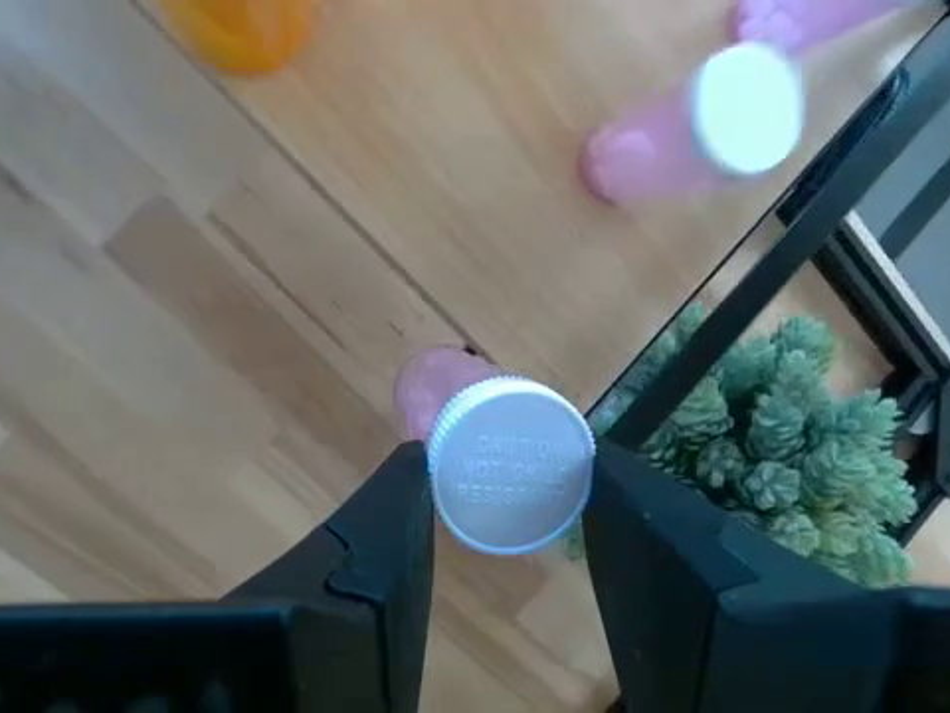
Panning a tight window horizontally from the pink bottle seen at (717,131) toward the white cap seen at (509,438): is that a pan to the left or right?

Left

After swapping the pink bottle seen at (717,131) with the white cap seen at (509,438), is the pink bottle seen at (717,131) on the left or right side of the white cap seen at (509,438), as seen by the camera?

Left

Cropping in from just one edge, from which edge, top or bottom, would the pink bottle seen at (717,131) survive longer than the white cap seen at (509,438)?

Bottom

